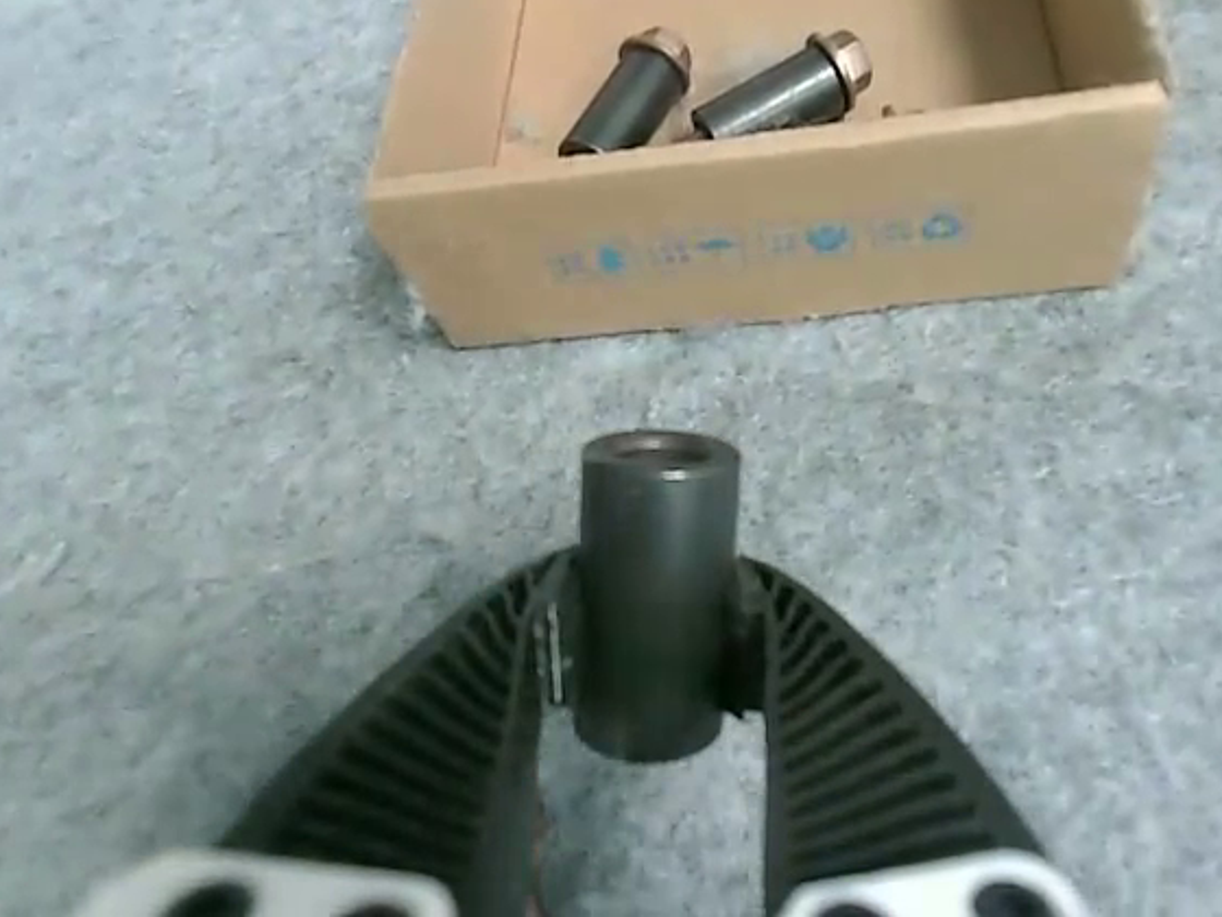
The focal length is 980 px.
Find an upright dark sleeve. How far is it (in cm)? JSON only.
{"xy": [651, 525], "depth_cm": 10.8}
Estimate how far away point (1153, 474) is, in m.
0.181
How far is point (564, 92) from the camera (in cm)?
27.4
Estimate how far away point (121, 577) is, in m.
0.214
